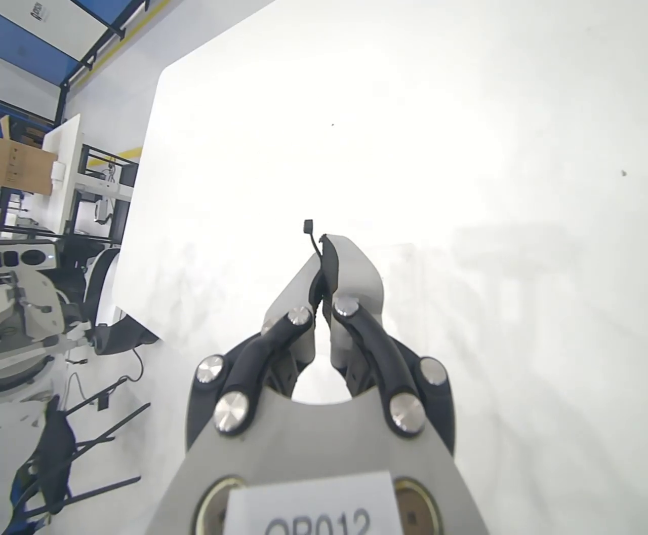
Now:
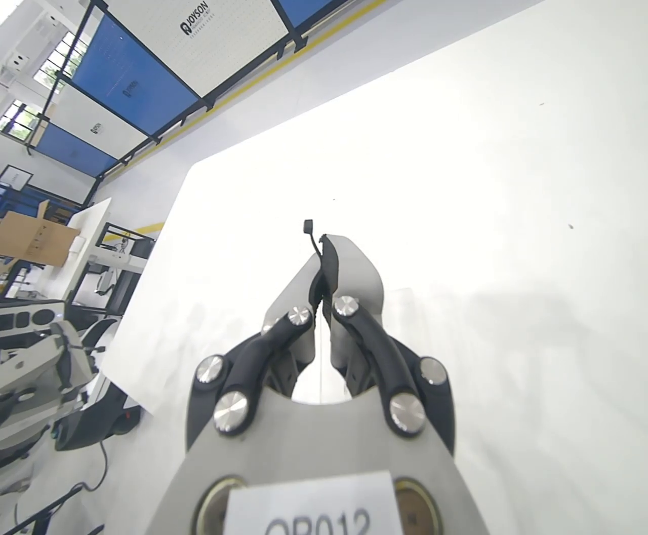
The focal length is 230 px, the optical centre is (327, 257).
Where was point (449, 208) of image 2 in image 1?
[473, 140]
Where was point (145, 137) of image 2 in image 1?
[104, 27]
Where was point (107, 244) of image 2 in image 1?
[93, 170]
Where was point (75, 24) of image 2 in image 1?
out of view
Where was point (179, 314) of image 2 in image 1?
[174, 252]
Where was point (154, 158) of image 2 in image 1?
[121, 59]
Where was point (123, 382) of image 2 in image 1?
[132, 311]
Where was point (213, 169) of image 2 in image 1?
[187, 76]
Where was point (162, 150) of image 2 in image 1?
[128, 47]
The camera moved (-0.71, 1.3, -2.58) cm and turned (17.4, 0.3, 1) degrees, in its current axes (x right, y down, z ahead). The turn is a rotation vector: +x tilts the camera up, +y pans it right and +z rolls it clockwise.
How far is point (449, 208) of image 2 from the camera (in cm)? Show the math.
Match in image 1: (473, 140)
Lens distortion: small
Corrected for the turn = (473, 140) rotated by (-17.4, -0.3, -1) degrees = (456, 216)
Parallax in y = 216 - 208 = 8 px, too small to triangulate
Depth by eye: about 24.6 cm
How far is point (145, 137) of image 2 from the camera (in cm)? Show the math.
Match in image 1: (104, 27)
Lens distortion: too large to triangulate
Depth by eye: about 284.9 cm
